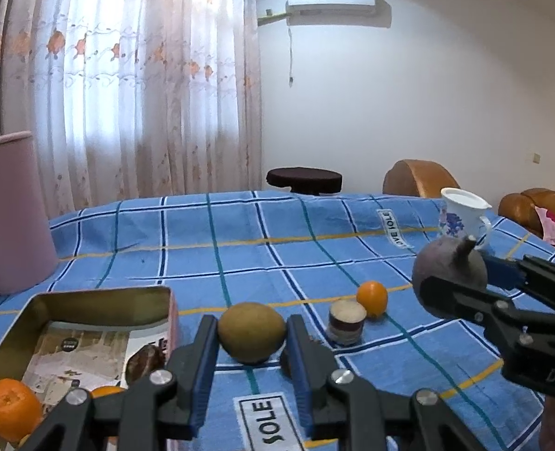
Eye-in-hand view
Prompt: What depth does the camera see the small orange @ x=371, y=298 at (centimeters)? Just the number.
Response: 26.9

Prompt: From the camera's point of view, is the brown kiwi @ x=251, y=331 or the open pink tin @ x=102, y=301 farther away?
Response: open pink tin

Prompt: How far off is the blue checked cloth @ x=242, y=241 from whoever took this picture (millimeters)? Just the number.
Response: 433

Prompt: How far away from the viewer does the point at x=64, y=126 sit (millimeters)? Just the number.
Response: 794

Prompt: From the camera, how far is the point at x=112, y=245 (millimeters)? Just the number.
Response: 390

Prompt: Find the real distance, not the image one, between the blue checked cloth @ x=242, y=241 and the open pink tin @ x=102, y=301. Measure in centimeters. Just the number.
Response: 24.4

